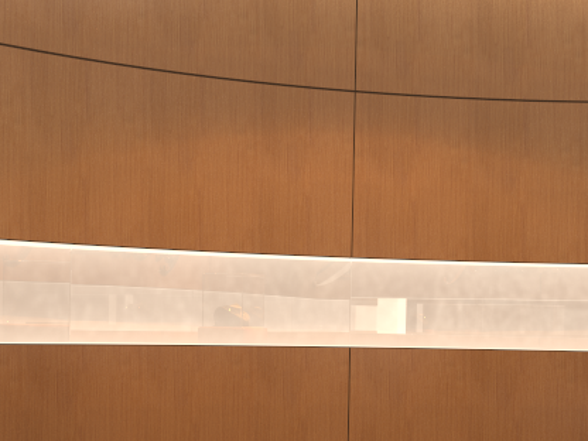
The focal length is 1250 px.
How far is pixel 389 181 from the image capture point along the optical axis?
5.71 meters

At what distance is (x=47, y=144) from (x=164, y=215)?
1.91 feet

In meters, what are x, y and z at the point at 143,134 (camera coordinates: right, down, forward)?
(-0.62, -0.35, 5.31)

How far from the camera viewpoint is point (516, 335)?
18.8ft

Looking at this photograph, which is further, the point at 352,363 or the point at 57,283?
the point at 352,363

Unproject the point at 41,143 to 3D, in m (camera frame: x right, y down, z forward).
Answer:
(-0.99, -0.30, 5.04)

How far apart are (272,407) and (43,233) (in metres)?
1.27

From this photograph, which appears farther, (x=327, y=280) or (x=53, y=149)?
(x=327, y=280)

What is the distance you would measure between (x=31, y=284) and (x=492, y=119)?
223cm

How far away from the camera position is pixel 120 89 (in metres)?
5.26

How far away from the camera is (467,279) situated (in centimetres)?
574

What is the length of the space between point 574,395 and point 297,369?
1.30m

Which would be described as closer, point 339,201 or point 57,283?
point 57,283

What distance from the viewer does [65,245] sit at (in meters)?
5.08

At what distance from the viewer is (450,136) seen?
578 cm

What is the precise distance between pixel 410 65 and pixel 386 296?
1.05 metres

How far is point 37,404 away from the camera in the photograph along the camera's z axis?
4.95m

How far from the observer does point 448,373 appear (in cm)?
569

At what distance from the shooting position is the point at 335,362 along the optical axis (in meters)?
5.59

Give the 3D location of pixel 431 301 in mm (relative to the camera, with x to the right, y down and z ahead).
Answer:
(631, 372, 5711)

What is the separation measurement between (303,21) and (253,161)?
0.67 meters
